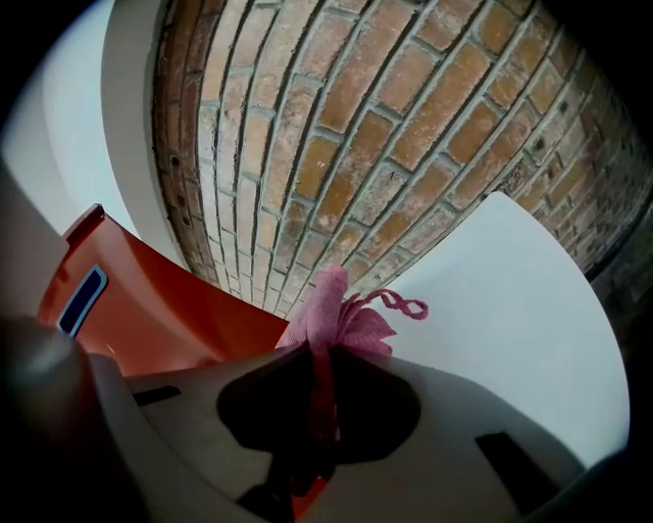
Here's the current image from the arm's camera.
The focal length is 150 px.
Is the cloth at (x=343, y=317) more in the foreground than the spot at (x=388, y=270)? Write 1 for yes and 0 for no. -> 1
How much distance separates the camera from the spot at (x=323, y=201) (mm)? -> Around 272 millimeters.
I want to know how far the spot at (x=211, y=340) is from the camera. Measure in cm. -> 10 centimeters from the camera.
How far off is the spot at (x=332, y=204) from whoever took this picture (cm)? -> The spot at (x=332, y=204) sits about 27 centimeters away.
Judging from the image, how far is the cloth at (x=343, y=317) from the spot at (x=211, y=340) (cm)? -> Looks like 11 centimeters.
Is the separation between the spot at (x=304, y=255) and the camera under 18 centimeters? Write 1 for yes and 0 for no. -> 0
